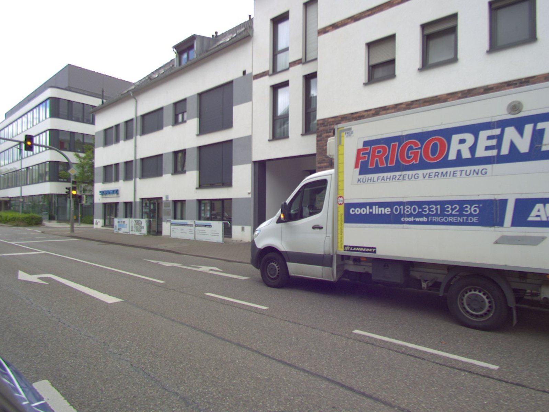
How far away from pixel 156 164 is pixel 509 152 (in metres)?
20.1

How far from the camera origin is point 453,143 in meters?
4.49

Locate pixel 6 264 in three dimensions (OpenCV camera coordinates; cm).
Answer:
(-743, 156, 962)

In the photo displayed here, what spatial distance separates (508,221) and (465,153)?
0.97 m

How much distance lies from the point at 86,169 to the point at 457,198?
4214 centimetres

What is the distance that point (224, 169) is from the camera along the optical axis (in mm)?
16786

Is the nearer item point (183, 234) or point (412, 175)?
point (412, 175)

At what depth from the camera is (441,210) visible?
4591 millimetres

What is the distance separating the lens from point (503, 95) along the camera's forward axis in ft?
13.6

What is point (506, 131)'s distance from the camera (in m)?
4.11

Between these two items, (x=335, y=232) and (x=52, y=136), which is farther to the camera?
(x=52, y=136)

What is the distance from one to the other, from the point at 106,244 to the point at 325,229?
561 inches

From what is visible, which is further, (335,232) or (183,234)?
(183,234)

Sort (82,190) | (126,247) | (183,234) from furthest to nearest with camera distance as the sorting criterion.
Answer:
1. (82,190)
2. (183,234)
3. (126,247)

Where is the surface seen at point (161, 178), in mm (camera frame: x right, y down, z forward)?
(-6812, -1626, 20688)

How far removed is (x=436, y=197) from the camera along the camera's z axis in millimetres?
4633

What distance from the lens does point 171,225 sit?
19.9 metres

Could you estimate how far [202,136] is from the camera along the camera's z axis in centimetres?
1790

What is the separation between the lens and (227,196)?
16408 mm

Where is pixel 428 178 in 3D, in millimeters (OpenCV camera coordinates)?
(2143, -374, 4712)

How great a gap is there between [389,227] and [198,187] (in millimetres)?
14443

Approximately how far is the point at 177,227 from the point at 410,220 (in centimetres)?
1411

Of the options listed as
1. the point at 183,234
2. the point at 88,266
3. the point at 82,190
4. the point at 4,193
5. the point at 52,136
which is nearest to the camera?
the point at 88,266
